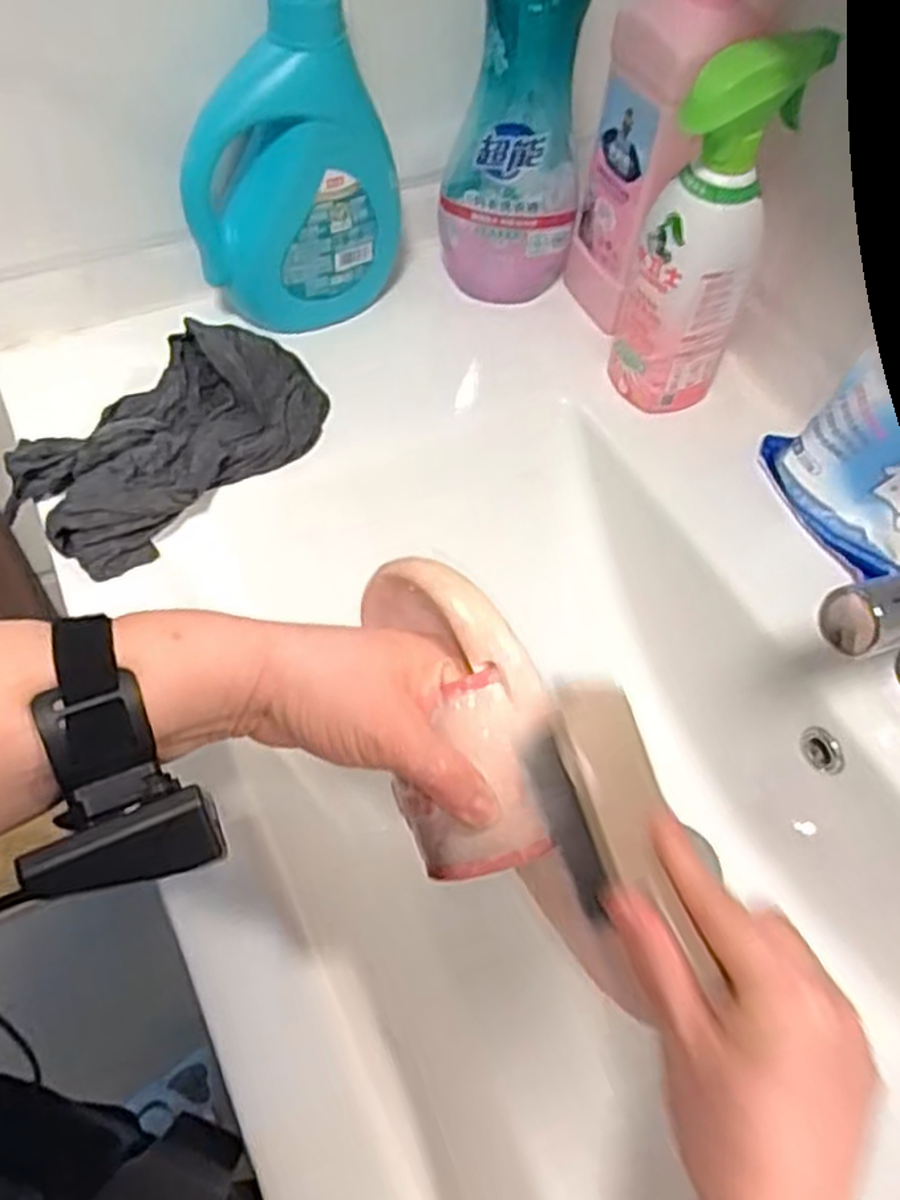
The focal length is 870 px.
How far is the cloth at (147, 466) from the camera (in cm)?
55.5
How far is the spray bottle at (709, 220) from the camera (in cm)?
55.3
